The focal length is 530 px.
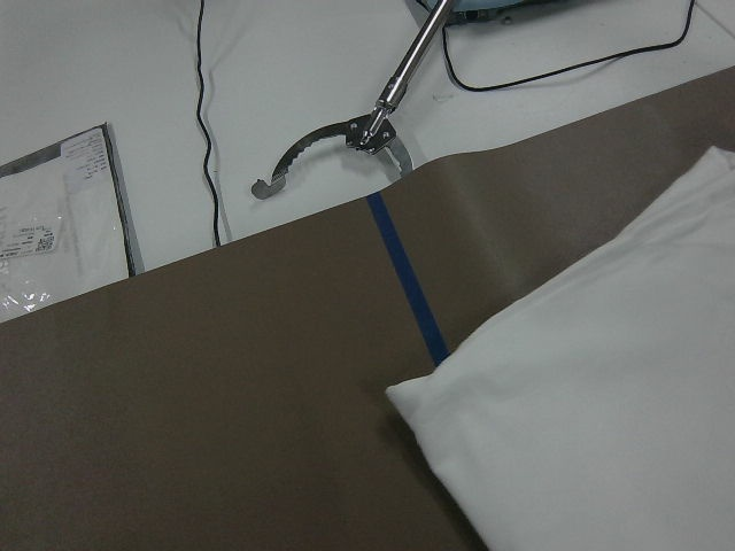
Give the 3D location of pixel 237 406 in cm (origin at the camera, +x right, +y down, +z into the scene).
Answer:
(-7.6, 7.4, 30.9)

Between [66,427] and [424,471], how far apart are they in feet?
0.707

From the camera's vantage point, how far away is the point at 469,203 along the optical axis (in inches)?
13.75

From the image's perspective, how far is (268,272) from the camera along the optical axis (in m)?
0.351

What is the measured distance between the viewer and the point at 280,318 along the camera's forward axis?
332 mm

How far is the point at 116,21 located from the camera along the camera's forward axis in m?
0.720

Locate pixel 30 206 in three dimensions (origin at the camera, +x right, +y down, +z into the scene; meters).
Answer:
(-0.359, -0.077, 0.566)

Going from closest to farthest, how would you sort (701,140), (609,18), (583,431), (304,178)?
(583,431)
(701,140)
(304,178)
(609,18)

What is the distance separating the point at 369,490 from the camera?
0.274 m

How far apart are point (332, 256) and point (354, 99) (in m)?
0.288

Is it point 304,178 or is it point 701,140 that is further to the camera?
point 304,178

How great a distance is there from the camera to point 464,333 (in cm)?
30.7

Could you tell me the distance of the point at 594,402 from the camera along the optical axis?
27.7 cm

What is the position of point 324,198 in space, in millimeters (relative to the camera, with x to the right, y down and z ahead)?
(-42, -77, 512)

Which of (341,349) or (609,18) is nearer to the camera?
(341,349)

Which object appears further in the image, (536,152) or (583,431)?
(536,152)

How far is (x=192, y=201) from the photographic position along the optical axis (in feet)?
1.762

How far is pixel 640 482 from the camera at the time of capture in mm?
255

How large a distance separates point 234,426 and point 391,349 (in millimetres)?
99

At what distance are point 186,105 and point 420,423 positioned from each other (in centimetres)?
48.9

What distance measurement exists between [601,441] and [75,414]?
0.300 metres

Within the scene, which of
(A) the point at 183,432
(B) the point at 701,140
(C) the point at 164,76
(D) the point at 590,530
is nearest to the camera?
(D) the point at 590,530

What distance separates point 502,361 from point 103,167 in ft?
1.597
